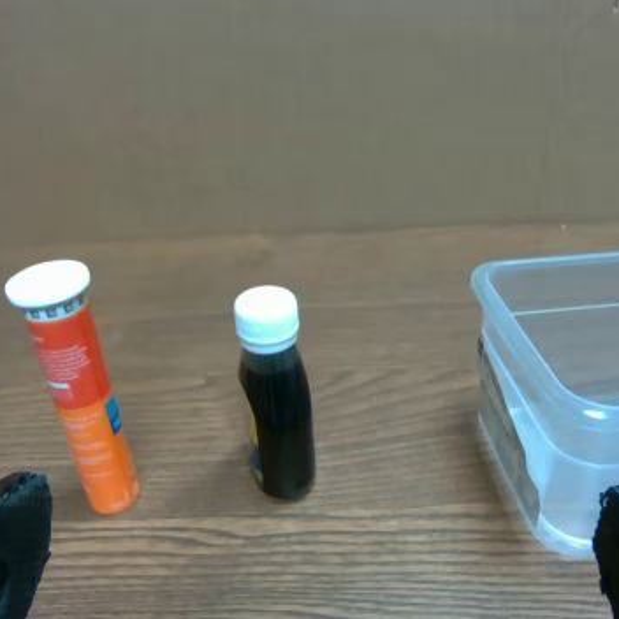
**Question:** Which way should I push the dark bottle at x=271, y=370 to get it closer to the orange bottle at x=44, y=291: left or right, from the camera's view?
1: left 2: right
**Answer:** 1

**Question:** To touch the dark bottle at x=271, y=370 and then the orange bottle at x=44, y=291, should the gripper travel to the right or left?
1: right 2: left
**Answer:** 2

